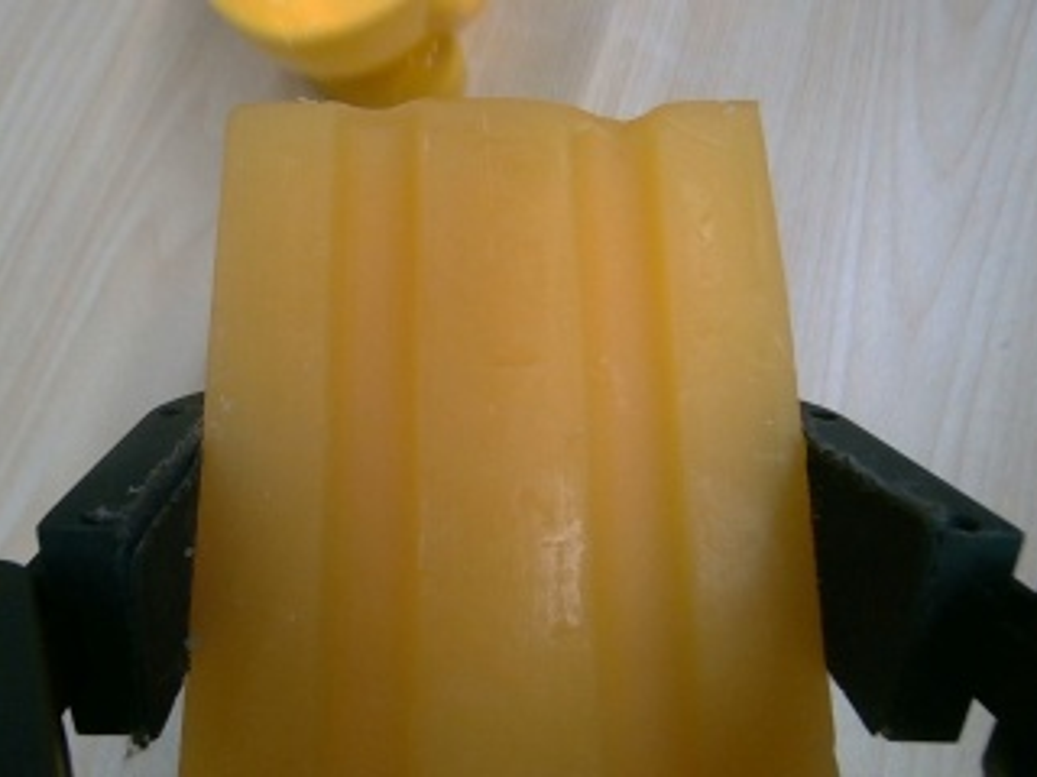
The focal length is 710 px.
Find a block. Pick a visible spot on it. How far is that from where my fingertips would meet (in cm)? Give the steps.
Where the fingertips would meet: pixel (484, 435), depth ~ 11.4 cm
Block: pixel (490, 454), depth ~ 7.7 cm
Ahead = object depth - fingertip depth = 7.7 - 11.4 = -3.7 cm
Right of the fingertips ~ -0.2 cm
Down from the fingertips ~ 0.0 cm
Total distance = sqrt(ahead**2 + right**2 + down**2) = sqrt((-3.7)**2 + (-0.2)**2 + 0.0**2) = 3.7 cm
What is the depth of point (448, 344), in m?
0.079
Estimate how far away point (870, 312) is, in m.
0.164
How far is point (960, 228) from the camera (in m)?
0.167
